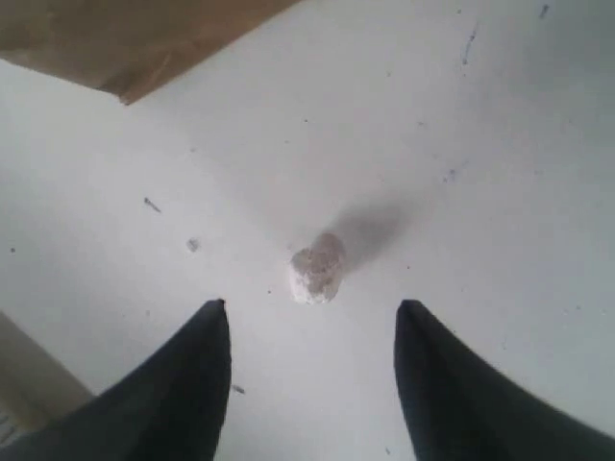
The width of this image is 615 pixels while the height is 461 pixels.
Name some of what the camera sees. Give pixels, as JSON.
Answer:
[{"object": "bag", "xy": [144, 38]}]

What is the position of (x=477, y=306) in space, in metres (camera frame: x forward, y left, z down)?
(0.165, -0.059, 0.034)

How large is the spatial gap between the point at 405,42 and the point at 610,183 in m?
0.083

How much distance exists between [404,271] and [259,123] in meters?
0.072

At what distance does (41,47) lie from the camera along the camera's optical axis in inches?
3.91

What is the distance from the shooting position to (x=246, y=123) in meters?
0.165

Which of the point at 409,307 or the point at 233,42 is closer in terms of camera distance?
the point at 409,307

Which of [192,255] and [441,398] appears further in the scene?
[192,255]

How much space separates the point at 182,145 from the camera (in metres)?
0.168

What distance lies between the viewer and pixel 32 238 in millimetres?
175

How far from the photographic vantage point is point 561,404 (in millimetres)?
166

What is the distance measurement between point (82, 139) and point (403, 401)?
0.137m

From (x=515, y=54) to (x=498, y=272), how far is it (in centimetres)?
7.3

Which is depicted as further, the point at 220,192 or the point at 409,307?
the point at 220,192

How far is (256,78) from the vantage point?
164 mm

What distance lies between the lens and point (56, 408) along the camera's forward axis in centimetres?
17.3

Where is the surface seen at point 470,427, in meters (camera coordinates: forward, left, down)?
(0.070, -0.024, 0.032)

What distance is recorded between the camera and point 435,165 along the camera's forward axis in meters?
0.162
